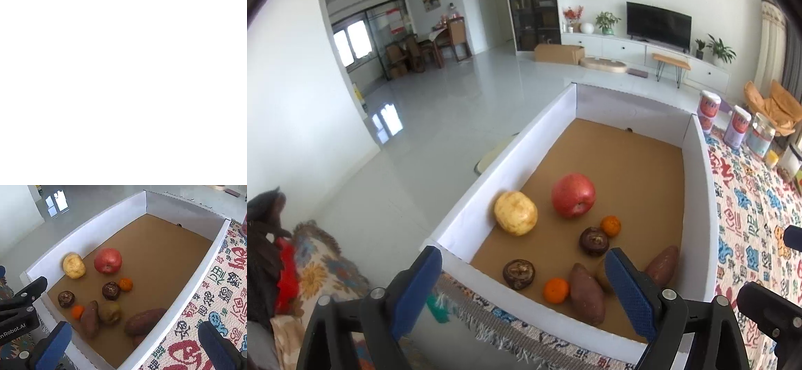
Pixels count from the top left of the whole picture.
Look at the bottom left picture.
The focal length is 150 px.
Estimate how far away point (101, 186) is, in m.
2.130
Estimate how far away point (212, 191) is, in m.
1.823
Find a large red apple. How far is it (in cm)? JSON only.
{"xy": [108, 260], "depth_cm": 33.0}
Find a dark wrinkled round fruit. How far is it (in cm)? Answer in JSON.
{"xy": [111, 291], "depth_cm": 32.1}
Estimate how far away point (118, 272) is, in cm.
37.5
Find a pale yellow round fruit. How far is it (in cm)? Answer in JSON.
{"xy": [74, 266], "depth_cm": 32.9}
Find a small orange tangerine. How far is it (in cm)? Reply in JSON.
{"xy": [126, 284], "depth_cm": 32.9}
